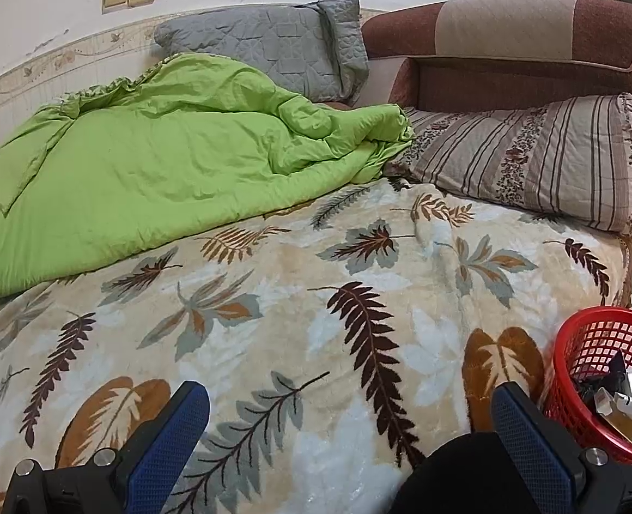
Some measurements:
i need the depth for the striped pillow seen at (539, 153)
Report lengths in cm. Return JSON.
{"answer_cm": 53.2}
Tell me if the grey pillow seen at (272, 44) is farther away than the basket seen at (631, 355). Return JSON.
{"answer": true}
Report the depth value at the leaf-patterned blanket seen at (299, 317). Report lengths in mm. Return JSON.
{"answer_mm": 347}
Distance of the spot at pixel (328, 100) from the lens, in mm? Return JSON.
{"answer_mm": 1007}
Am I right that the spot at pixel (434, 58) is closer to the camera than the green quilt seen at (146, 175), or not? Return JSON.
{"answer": false}
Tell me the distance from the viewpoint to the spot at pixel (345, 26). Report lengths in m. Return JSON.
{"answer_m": 0.871}
